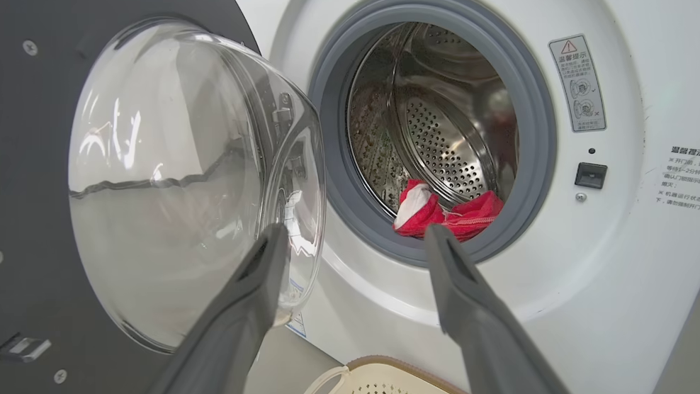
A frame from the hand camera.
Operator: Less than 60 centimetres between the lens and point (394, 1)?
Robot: yes
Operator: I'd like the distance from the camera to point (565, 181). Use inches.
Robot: Roughly 13 inches from the viewpoint.
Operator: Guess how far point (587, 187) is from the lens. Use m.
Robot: About 0.32 metres from the camera.
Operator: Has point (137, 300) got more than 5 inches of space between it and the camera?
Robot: yes
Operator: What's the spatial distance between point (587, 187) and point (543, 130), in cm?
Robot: I get 7 centimetres.
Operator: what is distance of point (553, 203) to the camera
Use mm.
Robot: That's 343 millimetres.
